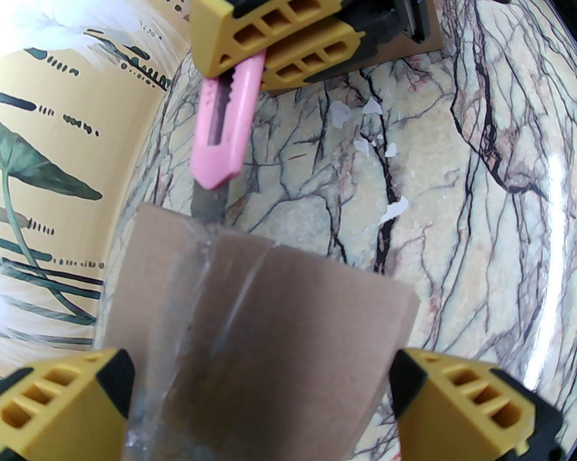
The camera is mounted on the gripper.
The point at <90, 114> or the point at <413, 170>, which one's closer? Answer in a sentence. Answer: Measured from the camera, the closer of the point at <413, 170> and the point at <90, 114> is the point at <413, 170>.
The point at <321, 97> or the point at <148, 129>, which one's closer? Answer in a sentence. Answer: Measured from the camera, the closer of the point at <148, 129> and the point at <321, 97> is the point at <321, 97>.
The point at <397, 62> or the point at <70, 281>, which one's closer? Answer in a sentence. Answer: Measured from the camera, the closer of the point at <70, 281> and the point at <397, 62> is the point at <397, 62>.
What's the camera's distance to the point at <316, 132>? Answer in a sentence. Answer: The point at <316, 132> has a depth from the camera of 30.5 centimeters.
